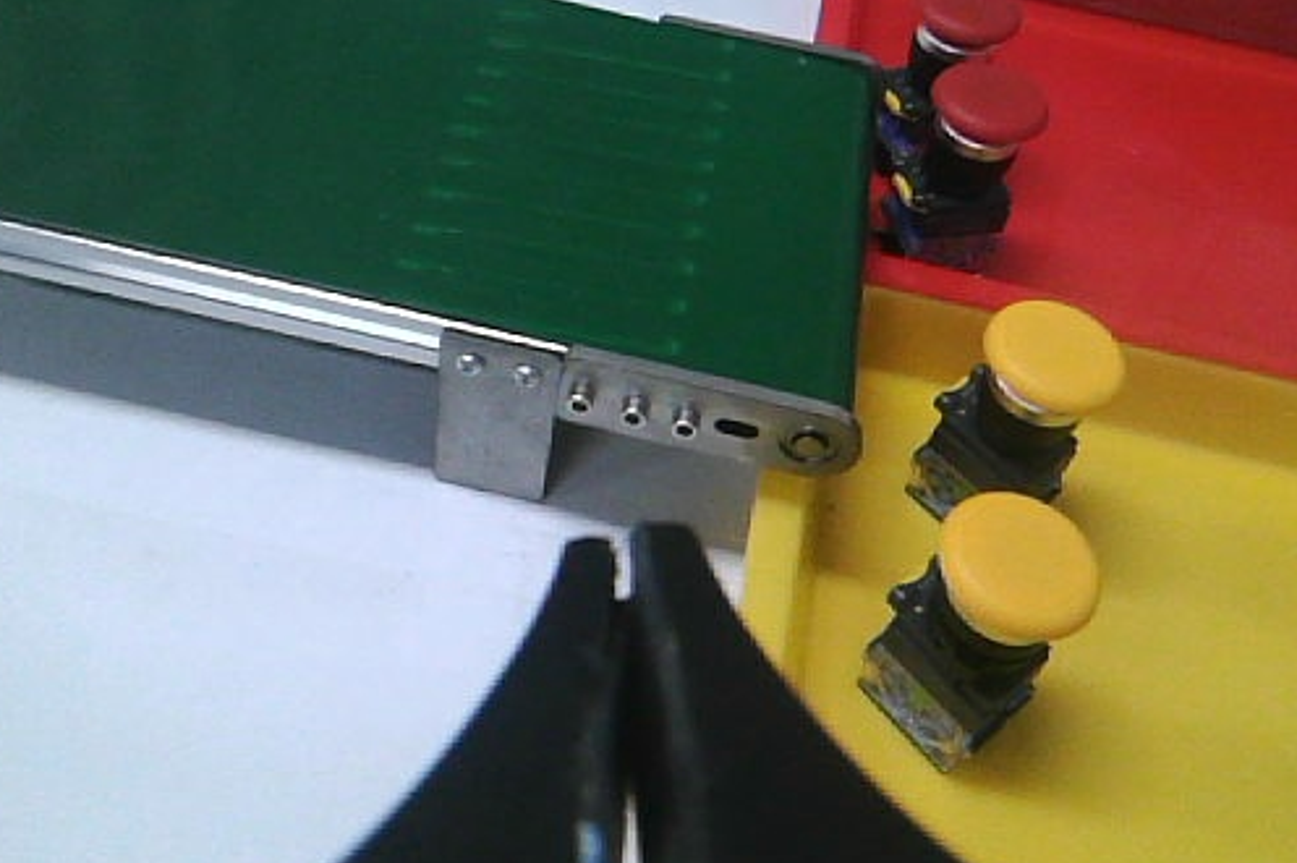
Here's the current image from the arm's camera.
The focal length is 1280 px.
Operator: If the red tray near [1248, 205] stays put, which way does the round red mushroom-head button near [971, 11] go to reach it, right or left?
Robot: right
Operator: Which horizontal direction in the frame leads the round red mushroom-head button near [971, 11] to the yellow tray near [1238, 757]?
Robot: right
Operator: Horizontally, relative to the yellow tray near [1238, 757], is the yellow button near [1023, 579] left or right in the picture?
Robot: left
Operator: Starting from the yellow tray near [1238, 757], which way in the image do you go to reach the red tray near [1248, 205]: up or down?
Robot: up
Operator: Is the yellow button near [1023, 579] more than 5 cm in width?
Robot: no
